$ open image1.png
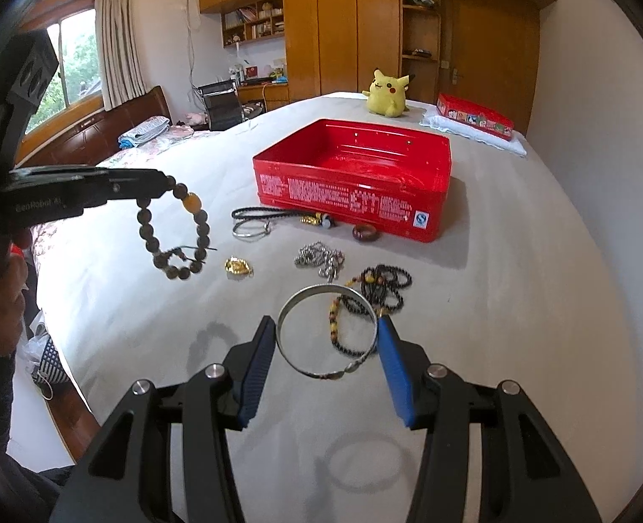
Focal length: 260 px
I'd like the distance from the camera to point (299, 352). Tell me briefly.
Point (299, 352) sits 19.4 centimetres from the camera.
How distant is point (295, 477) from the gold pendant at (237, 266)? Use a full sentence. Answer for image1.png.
Between the gold pendant at (237, 266) and point (295, 477), the distance is 20.2 centimetres.
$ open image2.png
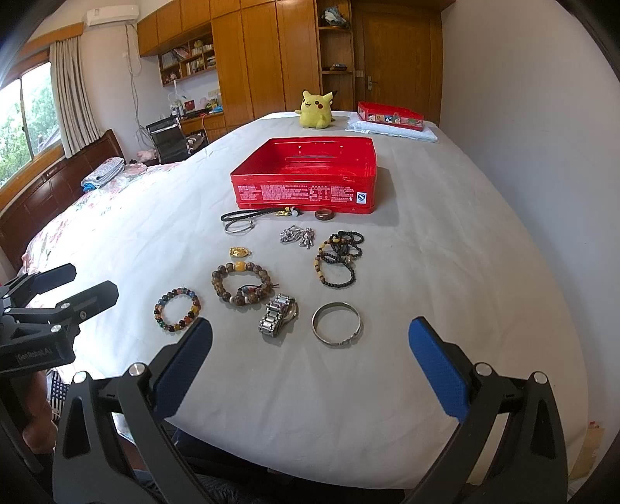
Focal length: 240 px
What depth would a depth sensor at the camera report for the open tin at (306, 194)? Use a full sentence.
The range from the camera to the open tin at (306, 194) is 37.3 centimetres.
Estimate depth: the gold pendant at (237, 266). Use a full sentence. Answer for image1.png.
The range from the camera to the gold pendant at (237, 266) is 25.7 centimetres.
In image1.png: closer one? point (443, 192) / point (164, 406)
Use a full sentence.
Between point (443, 192) and point (164, 406), the one closer to the camera is point (164, 406).
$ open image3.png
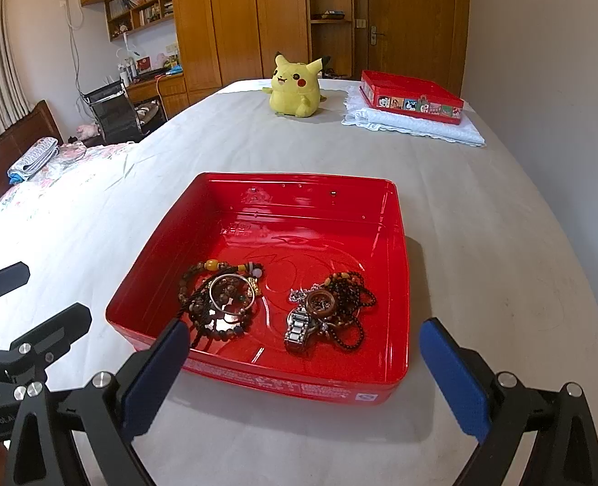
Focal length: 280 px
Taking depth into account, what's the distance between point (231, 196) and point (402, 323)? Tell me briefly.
As the crow flies, point (231, 196) to point (402, 323) is 26.4 centimetres.
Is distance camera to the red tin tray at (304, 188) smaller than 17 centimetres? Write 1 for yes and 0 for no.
0
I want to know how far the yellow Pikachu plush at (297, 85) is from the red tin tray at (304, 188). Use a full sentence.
distance from the yellow Pikachu plush at (297, 85) to the red tin tray at (304, 188) is roughly 38.0 centimetres
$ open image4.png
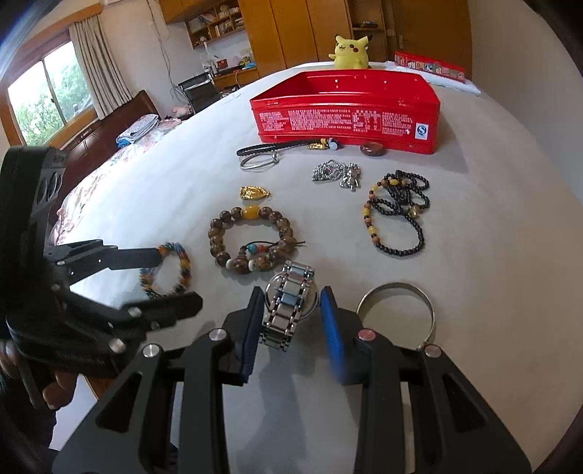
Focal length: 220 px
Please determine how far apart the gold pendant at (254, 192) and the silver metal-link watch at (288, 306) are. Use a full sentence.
The Euclidean distance from the gold pendant at (254, 192) to the silver metal-link watch at (288, 306) measures 13.6 centimetres.
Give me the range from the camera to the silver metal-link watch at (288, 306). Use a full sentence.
From the lens, the silver metal-link watch at (288, 306) is about 10.9 centimetres away.
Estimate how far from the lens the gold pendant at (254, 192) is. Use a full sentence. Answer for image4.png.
From where the picture was taken, the gold pendant at (254, 192) is about 21.3 centimetres away.
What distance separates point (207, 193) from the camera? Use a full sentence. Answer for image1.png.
As far as I can tell, point (207, 193) is 38.7 centimetres from the camera.
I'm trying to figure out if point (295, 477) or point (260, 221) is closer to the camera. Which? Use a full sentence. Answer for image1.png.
Between point (260, 221) and point (295, 477), the nearer to the camera turns out to be point (295, 477).
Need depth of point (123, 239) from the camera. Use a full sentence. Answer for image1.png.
From where the picture was taken, point (123, 239) is about 31.4 centimetres away.
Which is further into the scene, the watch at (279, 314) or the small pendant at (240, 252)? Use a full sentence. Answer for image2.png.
Between the small pendant at (240, 252) and the watch at (279, 314), the one that lies farther from the camera is the small pendant.
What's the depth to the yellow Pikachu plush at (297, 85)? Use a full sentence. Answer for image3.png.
Relative to the camera, the yellow Pikachu plush at (297, 85) sits at a depth of 57.1 centimetres.
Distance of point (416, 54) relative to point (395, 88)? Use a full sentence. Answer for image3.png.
In the real scene, point (395, 88) and point (416, 54) are separated by 202.3 centimetres, point to point.
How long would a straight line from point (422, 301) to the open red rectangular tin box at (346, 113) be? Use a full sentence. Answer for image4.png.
The direct distance between point (422, 301) and the open red rectangular tin box at (346, 113) works out to 21.4 centimetres.
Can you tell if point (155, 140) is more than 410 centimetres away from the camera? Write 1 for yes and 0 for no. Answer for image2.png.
0
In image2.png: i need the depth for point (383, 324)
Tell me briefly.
The range from the camera to point (383, 324) is 22.7 centimetres.
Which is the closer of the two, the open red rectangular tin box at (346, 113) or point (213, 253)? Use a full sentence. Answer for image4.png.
Measured from the camera, the closer of the open red rectangular tin box at (346, 113) and point (213, 253) is point (213, 253).
